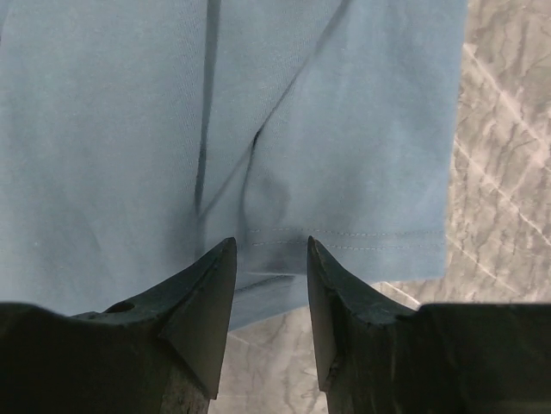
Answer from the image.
For the fingers to line up with the cloth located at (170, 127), the hand should shift 3.7 centimetres to the left.
The forward distance from the fingertips along the gripper's pointing direction to the cloth is 2.2 centimetres.
